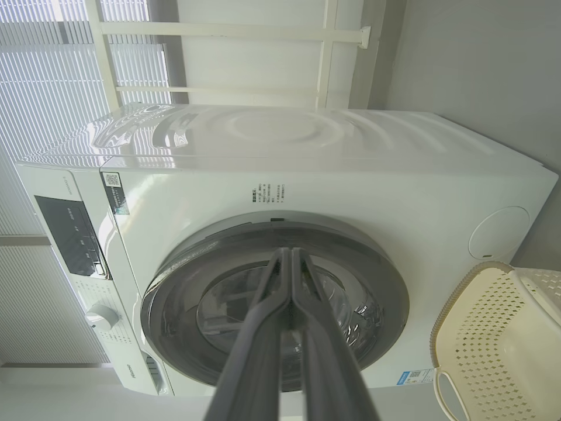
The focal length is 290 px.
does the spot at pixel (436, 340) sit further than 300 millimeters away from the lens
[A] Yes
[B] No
A
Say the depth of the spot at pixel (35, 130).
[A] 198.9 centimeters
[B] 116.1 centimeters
B
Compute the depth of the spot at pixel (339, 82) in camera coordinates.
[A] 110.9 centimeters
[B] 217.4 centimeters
A
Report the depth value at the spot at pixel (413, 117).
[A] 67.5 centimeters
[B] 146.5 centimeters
A
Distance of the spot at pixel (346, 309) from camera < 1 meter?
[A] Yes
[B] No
A
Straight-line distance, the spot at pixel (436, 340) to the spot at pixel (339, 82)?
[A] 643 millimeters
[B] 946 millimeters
B
